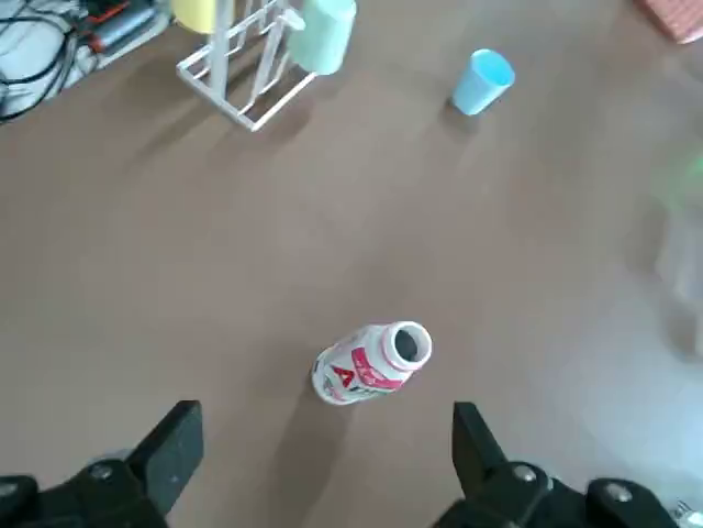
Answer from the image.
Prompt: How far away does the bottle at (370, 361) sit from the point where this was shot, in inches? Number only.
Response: 13.9

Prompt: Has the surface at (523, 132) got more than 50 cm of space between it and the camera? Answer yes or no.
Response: yes

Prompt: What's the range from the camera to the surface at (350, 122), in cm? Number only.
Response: 65.3

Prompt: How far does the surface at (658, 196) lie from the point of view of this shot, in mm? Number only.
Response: 861

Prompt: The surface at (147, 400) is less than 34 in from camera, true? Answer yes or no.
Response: yes

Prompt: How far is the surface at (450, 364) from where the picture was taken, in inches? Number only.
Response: 22.1

